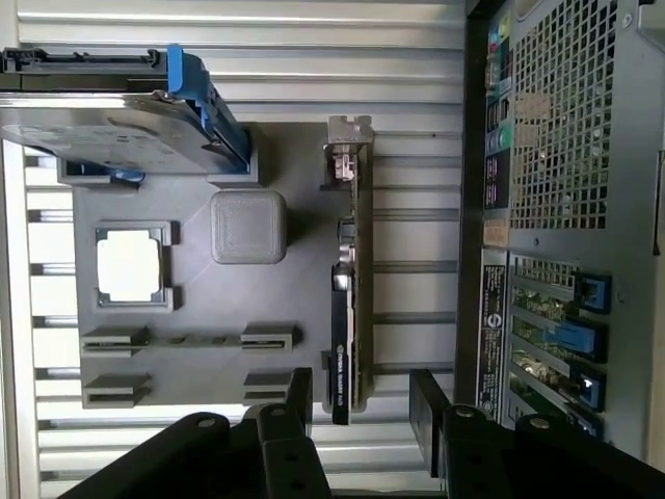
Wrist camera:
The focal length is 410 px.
Q1. Can you estimate how far the tray @ <208, 313> is from the processor @ <130, 266>?
A1. Around 6.3 cm.

Q2. Tell me the distance from the camera to the processor @ <130, 266>.
A2. Around 28.3 cm.

Q3. If I drew a straight line from the spot at <320, 138> to the gpu @ <352, 274>, how long would it be?
A3. Around 11.6 cm.

Q4. Is the tray @ <208, 313> nearer the camera than the gpu @ <352, 274>, or is it the reverse?
A4. The gpu.

Q5. Farther one, the spot at <234, 155> or the spot at <447, 136>?
A5. The spot at <447, 136>.

Q6. please estimate depth for the spot at <382, 42>
A6. Around 30.0 cm.

Q7. Is it more than 10 cm from the camera to the spot at <480, 147>?
A7. Yes.

